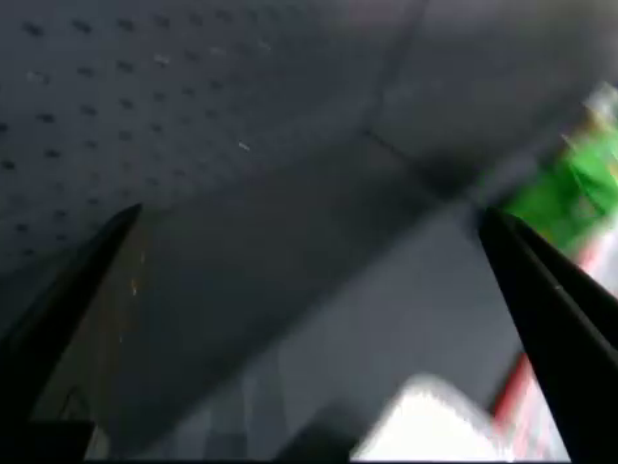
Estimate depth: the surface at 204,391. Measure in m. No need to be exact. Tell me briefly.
I'd say 0.27 metres.

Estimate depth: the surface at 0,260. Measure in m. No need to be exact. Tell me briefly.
I'd say 0.28 metres.

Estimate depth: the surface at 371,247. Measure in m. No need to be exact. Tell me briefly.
I'd say 0.40 metres.

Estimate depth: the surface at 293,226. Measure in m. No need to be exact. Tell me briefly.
I'd say 0.40 metres.

